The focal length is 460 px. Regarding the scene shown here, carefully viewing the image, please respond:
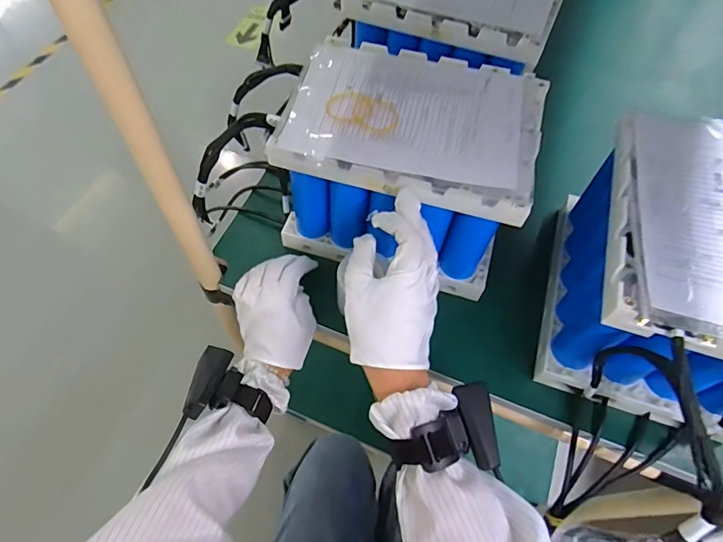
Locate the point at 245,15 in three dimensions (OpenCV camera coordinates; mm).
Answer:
(-470, -1033, 1815)

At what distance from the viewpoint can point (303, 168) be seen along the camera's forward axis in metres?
0.42

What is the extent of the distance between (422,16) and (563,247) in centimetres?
30.1

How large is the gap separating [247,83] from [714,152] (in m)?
0.46

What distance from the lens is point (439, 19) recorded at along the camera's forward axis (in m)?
0.52

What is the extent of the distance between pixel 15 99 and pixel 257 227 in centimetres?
169.6

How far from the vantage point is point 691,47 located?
75.8cm

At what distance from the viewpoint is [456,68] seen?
473mm

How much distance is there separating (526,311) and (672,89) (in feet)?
1.43

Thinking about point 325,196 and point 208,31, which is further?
point 208,31

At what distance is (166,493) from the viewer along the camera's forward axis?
0.36m

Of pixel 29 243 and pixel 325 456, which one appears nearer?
pixel 325 456

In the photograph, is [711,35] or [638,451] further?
[711,35]

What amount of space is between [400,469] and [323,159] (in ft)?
0.89

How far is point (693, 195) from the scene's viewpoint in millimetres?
398

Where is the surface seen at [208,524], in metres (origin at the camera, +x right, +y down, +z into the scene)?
(-0.121, 0.200, 0.353)

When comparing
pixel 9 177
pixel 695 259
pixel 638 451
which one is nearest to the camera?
pixel 695 259

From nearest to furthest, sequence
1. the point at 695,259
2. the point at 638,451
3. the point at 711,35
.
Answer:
the point at 695,259 → the point at 638,451 → the point at 711,35

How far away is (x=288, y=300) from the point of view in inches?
19.25

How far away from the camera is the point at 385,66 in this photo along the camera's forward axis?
46.9 centimetres

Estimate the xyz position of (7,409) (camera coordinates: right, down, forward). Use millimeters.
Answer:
(-1438, 565, 1739)

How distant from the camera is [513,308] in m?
0.54

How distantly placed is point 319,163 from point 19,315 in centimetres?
199.8
